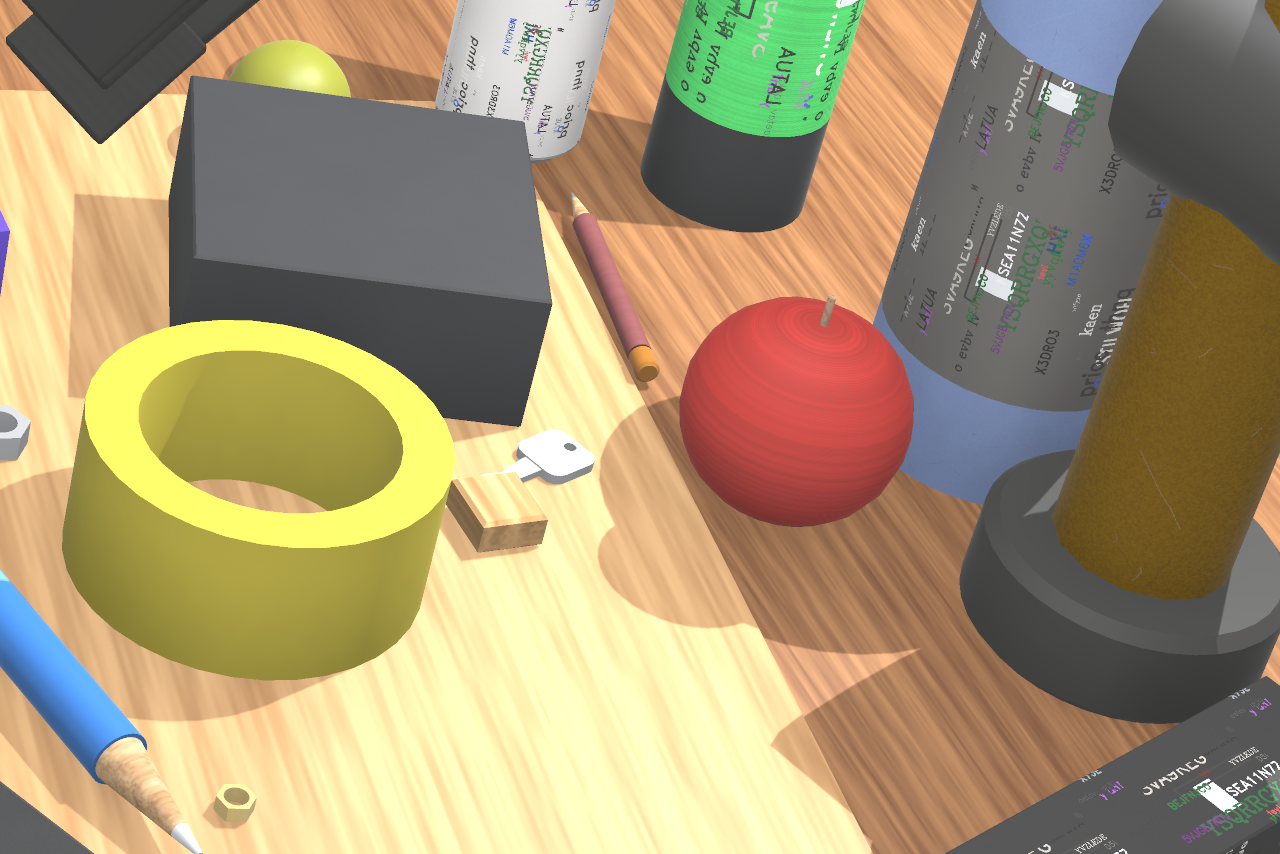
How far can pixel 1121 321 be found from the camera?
3.696 ft

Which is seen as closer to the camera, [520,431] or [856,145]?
[520,431]

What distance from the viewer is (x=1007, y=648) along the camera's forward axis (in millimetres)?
1088

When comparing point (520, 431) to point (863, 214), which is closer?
point (520, 431)

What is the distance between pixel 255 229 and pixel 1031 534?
0.254 m

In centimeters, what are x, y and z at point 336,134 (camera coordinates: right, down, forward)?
(-9.7, -9.4, 115.5)

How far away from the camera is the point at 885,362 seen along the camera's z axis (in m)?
1.097

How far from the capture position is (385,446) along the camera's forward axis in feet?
3.432

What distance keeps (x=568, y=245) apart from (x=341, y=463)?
190 mm

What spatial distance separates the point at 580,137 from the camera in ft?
4.180

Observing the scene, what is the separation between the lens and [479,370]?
1.118m

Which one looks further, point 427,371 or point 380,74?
point 380,74

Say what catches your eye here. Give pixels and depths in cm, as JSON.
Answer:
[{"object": "nut", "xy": [238, 796], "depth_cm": 96.4}, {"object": "key", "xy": [551, 458], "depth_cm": 111.8}]

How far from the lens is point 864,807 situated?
1.026 metres

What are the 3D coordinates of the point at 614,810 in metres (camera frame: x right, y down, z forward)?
(-0.007, 0.106, 0.998)

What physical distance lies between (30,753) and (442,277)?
0.219 m

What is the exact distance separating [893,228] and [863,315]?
0.205 ft

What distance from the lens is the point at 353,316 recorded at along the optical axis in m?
1.101
